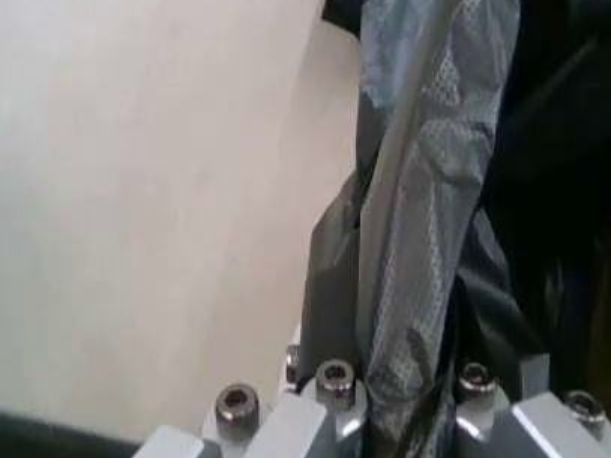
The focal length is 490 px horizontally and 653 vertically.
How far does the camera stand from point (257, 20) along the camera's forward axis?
30.8 centimetres

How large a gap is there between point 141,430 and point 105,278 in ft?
0.413

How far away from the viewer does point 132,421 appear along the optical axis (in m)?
0.430

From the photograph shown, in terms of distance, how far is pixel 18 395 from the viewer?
405 mm

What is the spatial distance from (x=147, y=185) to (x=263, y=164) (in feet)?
0.264

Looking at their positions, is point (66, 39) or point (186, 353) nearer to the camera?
point (66, 39)

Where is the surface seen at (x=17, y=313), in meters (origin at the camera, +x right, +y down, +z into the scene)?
(-0.216, 0.048, 0.373)

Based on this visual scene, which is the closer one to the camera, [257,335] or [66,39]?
[66,39]

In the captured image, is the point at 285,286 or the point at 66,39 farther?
the point at 285,286

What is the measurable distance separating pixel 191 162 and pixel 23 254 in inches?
5.16

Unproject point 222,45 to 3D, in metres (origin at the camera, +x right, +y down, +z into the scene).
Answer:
(-0.051, -0.086, 0.312)

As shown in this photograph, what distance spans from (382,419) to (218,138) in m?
0.268

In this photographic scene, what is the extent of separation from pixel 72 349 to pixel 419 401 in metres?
0.368

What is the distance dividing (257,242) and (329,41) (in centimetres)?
12.5

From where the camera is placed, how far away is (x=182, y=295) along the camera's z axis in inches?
15.14

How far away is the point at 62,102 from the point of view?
0.315 meters

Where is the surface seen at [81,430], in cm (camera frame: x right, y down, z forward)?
(-19.5, 13.2, 42.7)

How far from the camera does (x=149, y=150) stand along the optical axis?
0.335 metres

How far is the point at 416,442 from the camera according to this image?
88mm

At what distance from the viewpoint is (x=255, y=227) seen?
0.369 meters

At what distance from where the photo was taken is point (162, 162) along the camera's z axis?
34.0 cm
